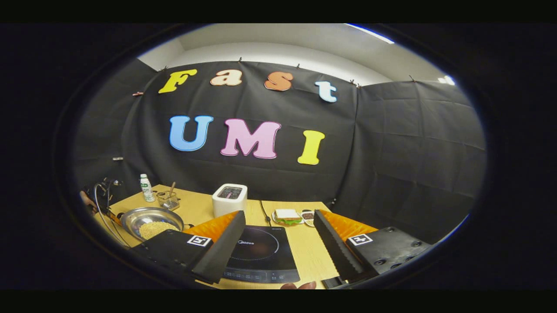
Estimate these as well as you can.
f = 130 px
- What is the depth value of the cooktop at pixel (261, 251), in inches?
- Approximately 12.5 inches.
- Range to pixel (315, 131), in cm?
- Approximately 86.5 centimeters.
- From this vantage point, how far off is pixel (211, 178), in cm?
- Approximately 84.7 centimeters.
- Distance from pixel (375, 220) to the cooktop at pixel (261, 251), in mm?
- Approximately 872 millimeters.
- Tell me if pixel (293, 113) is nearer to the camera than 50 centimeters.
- No.
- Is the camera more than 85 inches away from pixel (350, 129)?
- No.
